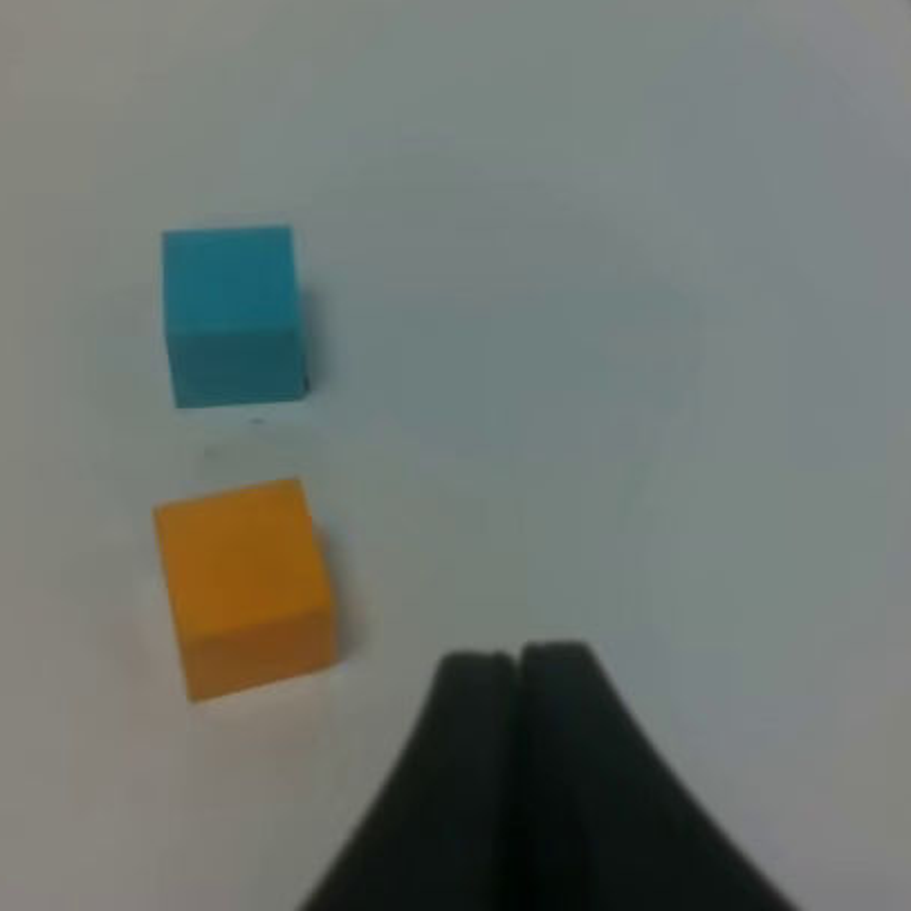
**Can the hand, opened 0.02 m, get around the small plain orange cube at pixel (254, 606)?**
no

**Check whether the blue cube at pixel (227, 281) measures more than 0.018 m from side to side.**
yes

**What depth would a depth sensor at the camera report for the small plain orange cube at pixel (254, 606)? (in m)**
That's 0.351 m.

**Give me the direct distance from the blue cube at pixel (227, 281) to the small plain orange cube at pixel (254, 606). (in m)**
About 0.113 m, straight-line.

